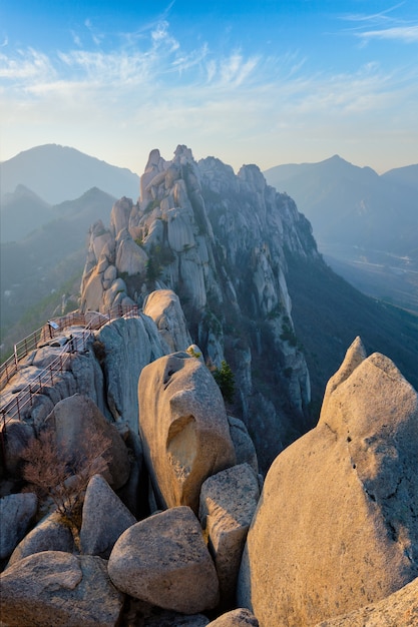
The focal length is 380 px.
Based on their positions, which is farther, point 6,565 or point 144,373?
point 144,373

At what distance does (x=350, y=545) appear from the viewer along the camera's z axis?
6.14 m

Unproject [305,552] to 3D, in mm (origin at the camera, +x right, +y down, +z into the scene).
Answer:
(1786, 4437, 6984)

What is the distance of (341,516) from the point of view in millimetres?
6441

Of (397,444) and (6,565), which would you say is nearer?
(397,444)

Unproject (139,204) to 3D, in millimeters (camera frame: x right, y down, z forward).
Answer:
(-14507, -22811, 78938)

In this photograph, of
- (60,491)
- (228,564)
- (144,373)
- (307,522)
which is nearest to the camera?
(307,522)

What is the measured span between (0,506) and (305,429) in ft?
199

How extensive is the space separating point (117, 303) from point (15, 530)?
36372mm

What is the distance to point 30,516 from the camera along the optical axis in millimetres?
11234

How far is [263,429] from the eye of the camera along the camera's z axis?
57.0 metres

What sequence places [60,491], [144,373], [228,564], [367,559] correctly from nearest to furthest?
[367,559] < [228,564] < [60,491] < [144,373]

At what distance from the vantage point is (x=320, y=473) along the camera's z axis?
7363mm

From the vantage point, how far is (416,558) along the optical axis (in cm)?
558

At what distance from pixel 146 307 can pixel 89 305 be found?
14.2 metres

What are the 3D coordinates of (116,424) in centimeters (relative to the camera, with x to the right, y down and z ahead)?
(-448, 538, 1830)

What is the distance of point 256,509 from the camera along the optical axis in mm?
9125

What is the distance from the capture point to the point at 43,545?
9.76m

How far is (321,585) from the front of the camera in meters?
6.46

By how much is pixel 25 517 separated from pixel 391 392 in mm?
10736

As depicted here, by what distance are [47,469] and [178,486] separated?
3.99 metres

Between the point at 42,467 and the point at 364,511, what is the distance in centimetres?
968

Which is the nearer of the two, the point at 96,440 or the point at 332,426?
the point at 332,426
